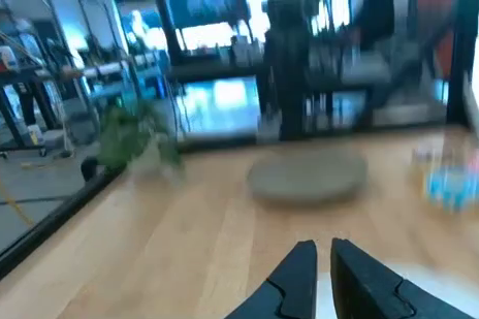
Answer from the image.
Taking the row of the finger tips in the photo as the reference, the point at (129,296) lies below it.
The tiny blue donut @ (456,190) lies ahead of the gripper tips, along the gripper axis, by 29.4 centimeters.
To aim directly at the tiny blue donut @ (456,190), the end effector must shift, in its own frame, down.
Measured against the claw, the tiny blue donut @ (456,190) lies right.
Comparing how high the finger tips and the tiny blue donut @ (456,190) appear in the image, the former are lower.
